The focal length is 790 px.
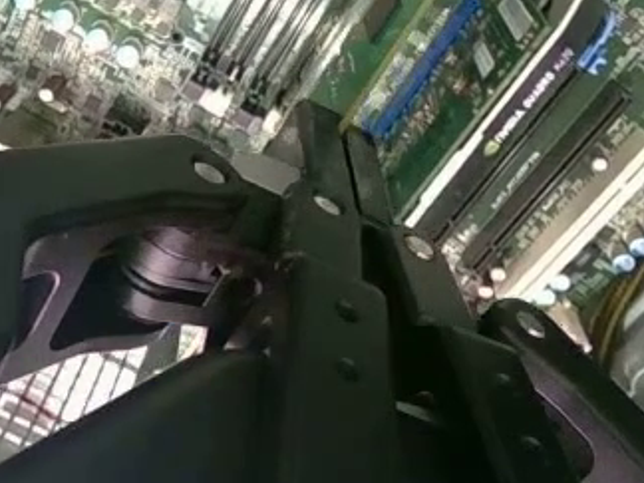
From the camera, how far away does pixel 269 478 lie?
0.070 metres

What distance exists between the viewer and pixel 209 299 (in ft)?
0.383

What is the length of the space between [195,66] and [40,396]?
4.98 inches

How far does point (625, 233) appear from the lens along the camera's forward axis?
313 millimetres

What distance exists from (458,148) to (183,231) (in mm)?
126

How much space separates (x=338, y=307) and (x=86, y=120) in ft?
0.752

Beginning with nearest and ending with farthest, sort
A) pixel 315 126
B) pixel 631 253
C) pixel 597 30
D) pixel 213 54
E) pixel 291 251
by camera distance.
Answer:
pixel 291 251 → pixel 315 126 → pixel 597 30 → pixel 213 54 → pixel 631 253

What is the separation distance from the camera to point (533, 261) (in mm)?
312

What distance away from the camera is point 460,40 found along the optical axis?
0.258 metres

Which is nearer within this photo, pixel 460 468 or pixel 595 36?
pixel 460 468

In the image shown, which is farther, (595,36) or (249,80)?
(249,80)

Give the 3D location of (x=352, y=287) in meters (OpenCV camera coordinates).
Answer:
(0.004, 0.006, 0.103)

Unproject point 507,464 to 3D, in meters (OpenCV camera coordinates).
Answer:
(0.019, 0.023, 0.084)

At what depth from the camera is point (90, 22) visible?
27.7cm

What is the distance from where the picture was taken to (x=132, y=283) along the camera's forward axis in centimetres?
11.1

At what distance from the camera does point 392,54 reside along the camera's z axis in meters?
0.278

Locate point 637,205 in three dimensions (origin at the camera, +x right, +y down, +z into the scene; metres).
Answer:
(0.120, -0.014, 0.307)

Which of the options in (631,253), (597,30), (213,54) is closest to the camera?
(597,30)

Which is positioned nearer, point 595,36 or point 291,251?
point 291,251

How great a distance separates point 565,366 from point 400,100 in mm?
176

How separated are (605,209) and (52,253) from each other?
24.2 cm

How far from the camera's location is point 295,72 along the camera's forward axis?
0.283 meters

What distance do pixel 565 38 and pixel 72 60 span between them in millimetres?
177
